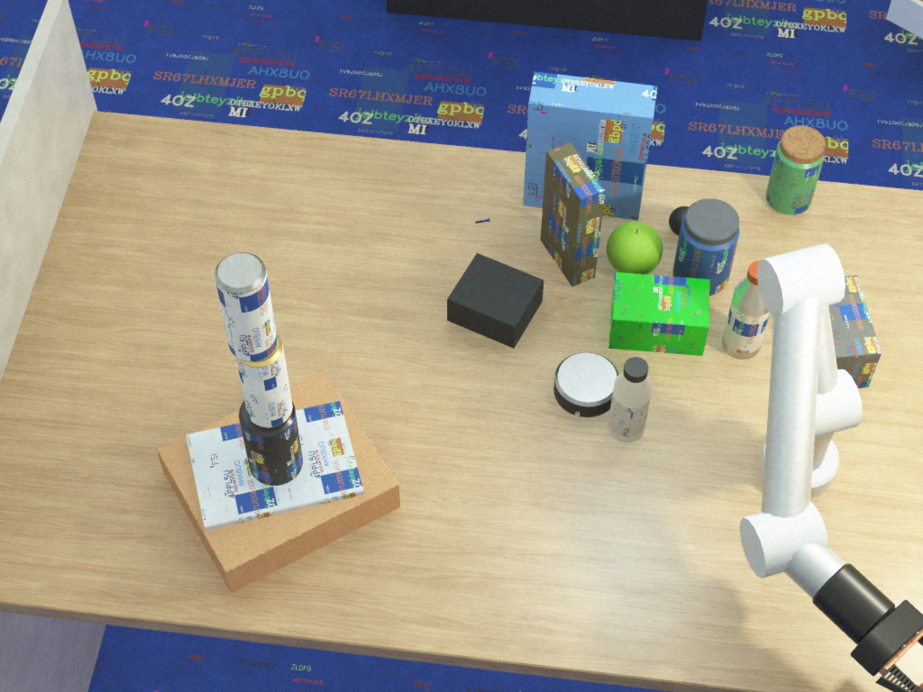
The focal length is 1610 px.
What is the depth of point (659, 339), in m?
2.13
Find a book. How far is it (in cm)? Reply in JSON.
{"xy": [258, 500], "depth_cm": 194.8}
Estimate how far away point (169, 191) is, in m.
2.31
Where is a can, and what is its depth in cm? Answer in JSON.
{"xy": [585, 384], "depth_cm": 208.4}
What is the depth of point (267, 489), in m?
1.96
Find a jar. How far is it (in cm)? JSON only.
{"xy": [708, 242], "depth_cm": 210.9}
